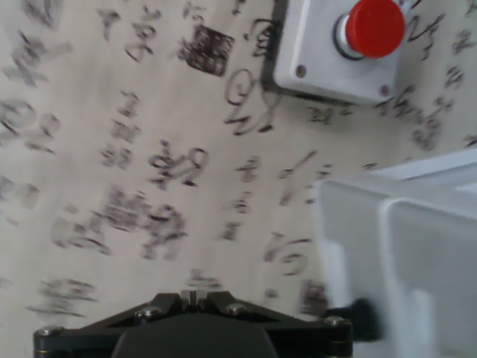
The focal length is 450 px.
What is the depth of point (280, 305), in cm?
34.5
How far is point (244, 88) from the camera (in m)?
0.32
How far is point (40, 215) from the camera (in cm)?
30.5
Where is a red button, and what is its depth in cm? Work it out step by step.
Pixel: (376, 25)
Edge pixels: (346, 29), (404, 29)
Span in pixels = 404 - 346 = 58 px
Physical span: about 3.2 cm
Distance = focal length * physical span / span in pixels = 450 * 3.2 / 58 = 24.8 cm
